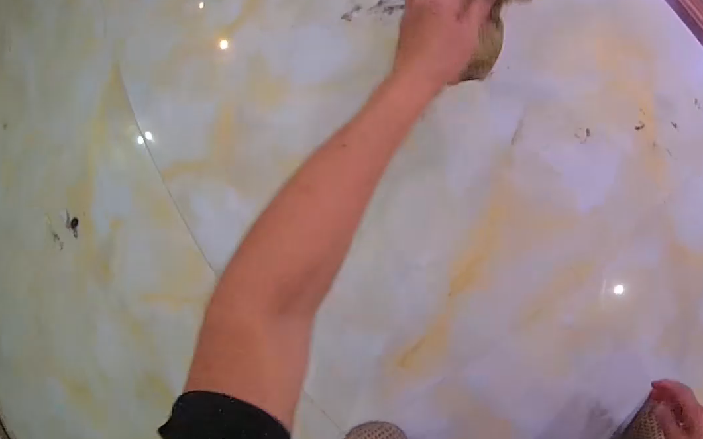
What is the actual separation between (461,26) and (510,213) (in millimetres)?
264

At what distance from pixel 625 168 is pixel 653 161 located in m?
0.045

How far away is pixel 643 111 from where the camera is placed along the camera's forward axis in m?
0.421

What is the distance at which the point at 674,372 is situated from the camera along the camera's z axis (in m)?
0.437

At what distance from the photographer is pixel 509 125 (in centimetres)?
48.0

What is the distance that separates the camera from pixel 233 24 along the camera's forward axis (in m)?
0.611

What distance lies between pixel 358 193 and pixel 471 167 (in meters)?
0.249

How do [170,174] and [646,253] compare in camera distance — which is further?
[170,174]

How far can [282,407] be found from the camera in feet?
0.753

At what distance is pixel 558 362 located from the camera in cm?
49.0

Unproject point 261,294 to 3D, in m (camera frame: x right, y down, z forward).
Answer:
(-0.060, 0.049, 0.259)

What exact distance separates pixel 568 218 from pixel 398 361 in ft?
1.005

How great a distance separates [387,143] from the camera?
31.2 cm

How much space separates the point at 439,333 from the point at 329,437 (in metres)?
0.257

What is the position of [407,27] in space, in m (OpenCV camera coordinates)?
(0.044, -0.172, 0.336)

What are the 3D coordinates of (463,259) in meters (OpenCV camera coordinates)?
(0.144, 0.054, 0.517)

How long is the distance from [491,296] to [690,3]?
52.7 centimetres

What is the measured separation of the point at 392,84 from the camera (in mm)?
317

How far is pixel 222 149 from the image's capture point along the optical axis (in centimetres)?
61.6
